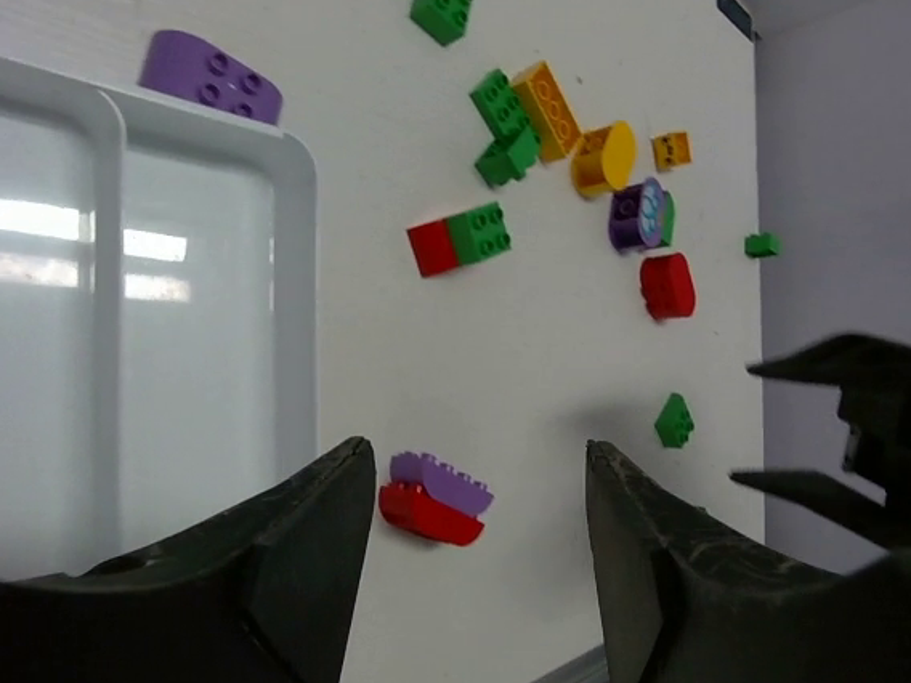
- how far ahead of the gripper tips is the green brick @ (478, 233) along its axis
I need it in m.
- 0.233 m.
